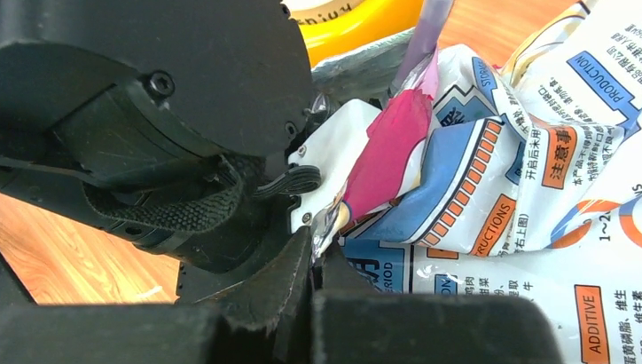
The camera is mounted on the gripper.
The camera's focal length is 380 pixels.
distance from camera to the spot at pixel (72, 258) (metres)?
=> 0.425 m
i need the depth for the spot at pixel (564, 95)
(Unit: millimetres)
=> 141 mm
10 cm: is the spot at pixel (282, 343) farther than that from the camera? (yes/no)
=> no
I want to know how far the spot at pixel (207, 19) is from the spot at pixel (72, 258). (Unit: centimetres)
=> 42.6 cm
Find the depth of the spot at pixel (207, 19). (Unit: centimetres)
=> 10.1 cm
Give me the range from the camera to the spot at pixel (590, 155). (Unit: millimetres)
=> 131 mm
